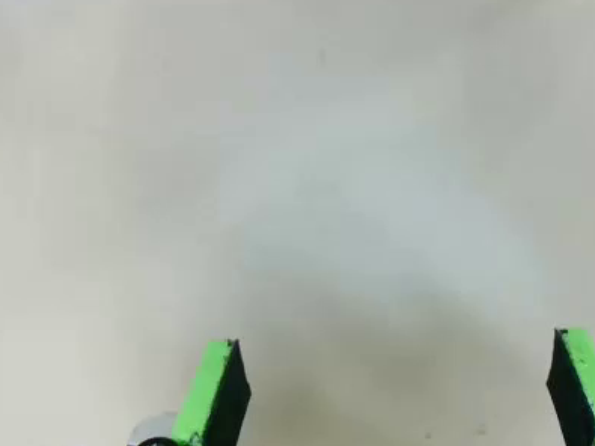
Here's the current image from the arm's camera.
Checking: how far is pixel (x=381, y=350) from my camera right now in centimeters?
Roughly 24.7 centimetres from the viewpoint.
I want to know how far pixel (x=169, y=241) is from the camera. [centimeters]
I'd say 25.1 centimetres.
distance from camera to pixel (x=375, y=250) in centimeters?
Somewhere near 24.9 centimetres.
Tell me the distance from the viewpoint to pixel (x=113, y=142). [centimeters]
The camera is 25.4 centimetres from pixel (x=113, y=142).
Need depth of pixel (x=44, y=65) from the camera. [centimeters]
25.7 centimetres or so.
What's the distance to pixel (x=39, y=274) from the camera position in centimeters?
Close to 25.1 centimetres.
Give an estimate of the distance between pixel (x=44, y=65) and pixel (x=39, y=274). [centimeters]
I'd say 10.6 centimetres.
